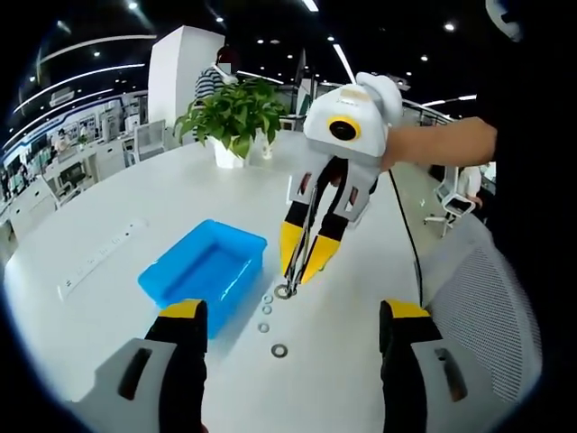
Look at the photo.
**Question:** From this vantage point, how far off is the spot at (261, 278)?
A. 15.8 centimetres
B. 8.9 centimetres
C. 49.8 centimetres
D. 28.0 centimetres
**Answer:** D

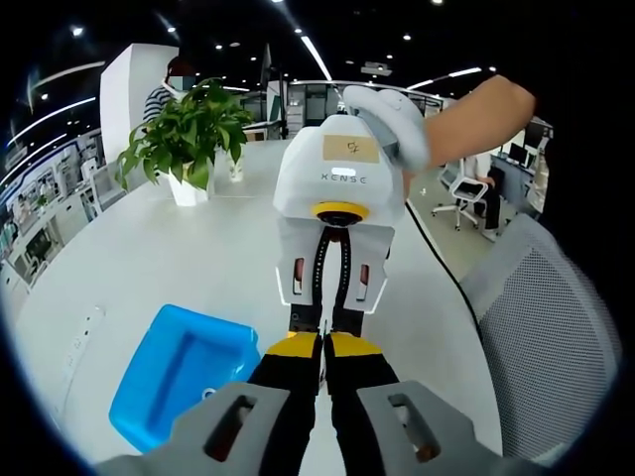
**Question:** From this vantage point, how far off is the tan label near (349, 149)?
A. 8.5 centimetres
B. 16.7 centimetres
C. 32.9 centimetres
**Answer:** A

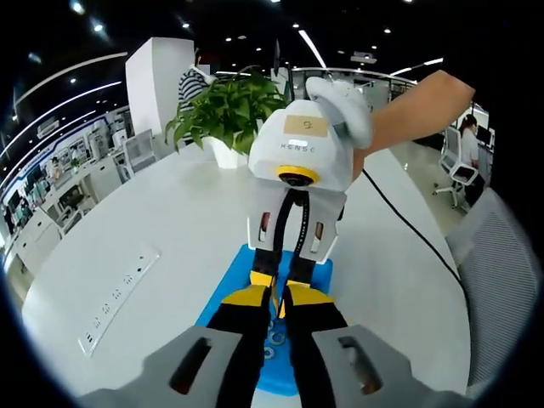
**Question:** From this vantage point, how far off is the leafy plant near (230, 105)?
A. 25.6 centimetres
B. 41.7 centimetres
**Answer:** B

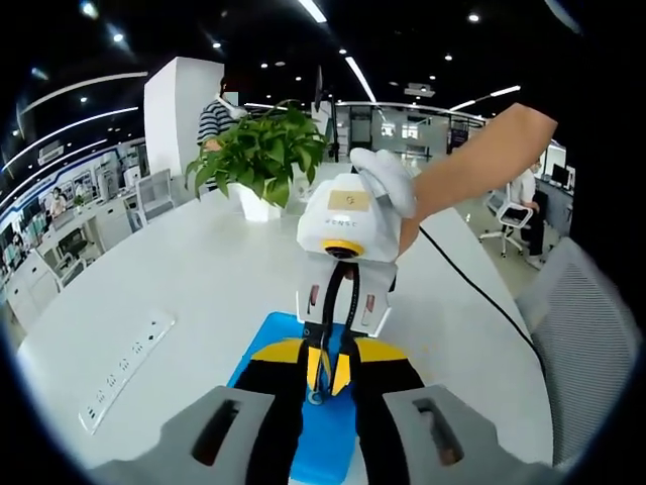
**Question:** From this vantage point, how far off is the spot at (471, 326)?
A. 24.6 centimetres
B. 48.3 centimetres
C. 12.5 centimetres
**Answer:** A

